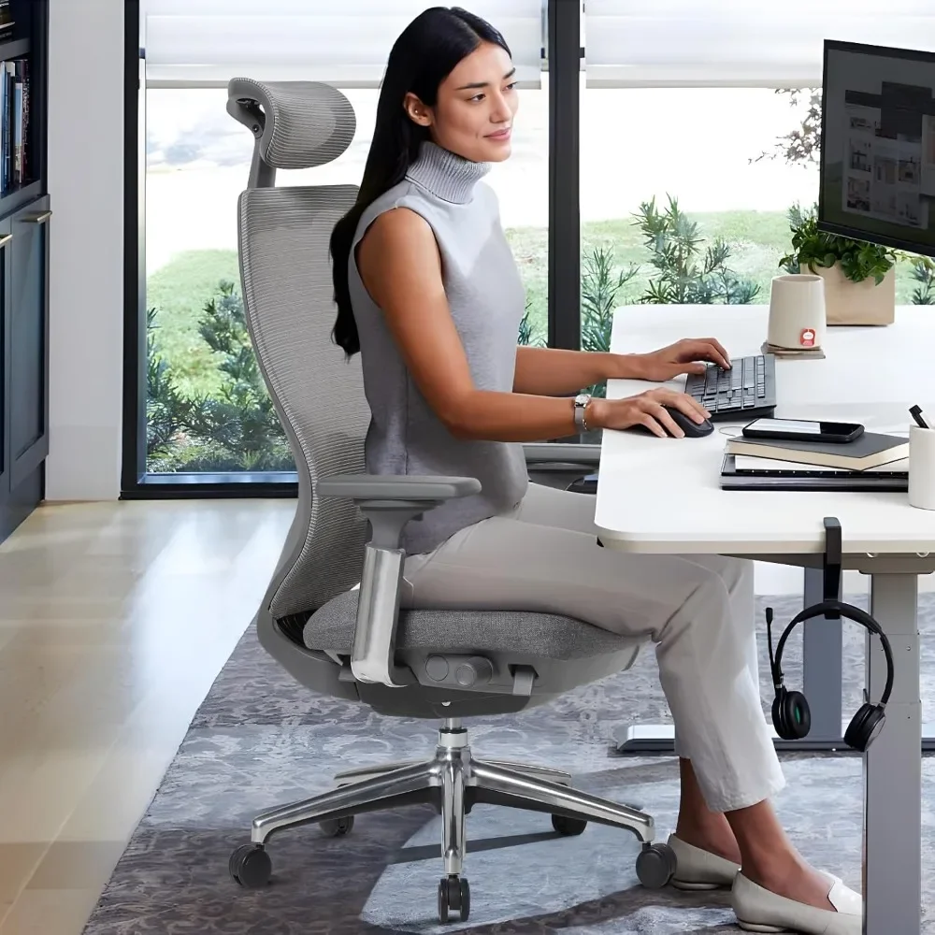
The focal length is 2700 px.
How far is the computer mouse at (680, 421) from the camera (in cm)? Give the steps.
Edge pixels: (629, 427), (711, 433)
Physical span across the line of sight: about 10.7 cm
Apparent span = sqrt((711 - 629)^2 + (433 - 427)^2) = 82 px
Distance = focal length * physical span / apparent span = 2700 * 10.7 / 82 = 352.3 cm
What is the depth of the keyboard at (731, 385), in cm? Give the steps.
Edge pixels: (685, 392), (775, 380)
Physical span across the line of sight: about 13.3 cm
Apparent span = sqrt((775 - 685)^2 + (392 - 380)^2) = 91 px
Distance = focal length * physical span / apparent span = 2700 * 13.3 / 91 = 394.6 cm
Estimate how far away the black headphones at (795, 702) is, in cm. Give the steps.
Edge pixels: (833, 517), (848, 747)
Physical span across the line of sight: about 24.9 cm
Apparent span = sqrt((848 - 833)^2 + (747 - 517)^2) = 230 px
Distance = focal length * physical span / apparent span = 2700 * 24.9 / 230 = 292.3 cm
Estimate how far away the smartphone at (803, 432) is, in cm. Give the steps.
Edge pixels: (743, 428), (863, 434)
Physical span across the line of sight: about 14.7 cm
Apparent span = sqrt((863 - 743)^2 + (434 - 428)^2) = 120 px
Distance = focal length * physical span / apparent span = 2700 * 14.7 / 120 = 330.8 cm
